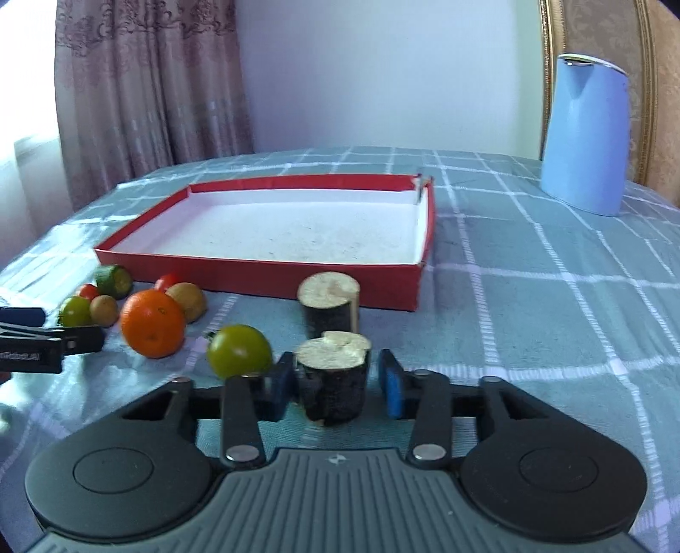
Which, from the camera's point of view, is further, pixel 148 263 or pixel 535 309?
pixel 148 263

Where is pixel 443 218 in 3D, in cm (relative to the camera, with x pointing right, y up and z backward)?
(11.3, 6.8, -31.8)

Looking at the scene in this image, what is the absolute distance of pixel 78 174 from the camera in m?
0.708

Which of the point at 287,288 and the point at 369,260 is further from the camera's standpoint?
the point at 369,260

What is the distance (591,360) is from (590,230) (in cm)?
22.9

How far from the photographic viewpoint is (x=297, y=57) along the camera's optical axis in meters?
1.036

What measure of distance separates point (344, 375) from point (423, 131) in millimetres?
1113

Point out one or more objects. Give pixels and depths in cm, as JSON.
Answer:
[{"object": "blue kettle", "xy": [586, 134], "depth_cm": 29.7}]

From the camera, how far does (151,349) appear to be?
0.171 meters

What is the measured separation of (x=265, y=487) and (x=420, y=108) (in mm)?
1171

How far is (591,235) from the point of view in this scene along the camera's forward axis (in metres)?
0.275

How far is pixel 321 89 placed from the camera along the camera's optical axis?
1081 mm

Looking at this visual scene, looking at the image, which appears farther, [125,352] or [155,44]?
[155,44]

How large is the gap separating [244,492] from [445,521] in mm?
34

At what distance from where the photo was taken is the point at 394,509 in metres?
0.042

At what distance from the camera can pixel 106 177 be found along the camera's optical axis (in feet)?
2.748

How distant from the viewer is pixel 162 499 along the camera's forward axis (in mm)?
39

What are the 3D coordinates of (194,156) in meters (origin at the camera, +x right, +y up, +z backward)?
(-0.545, 0.489, -1.078)
